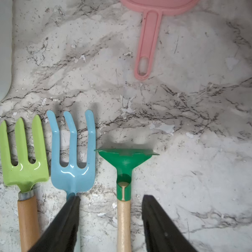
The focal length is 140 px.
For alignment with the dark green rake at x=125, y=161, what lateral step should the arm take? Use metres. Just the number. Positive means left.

-0.021

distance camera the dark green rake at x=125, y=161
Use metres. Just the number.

0.178

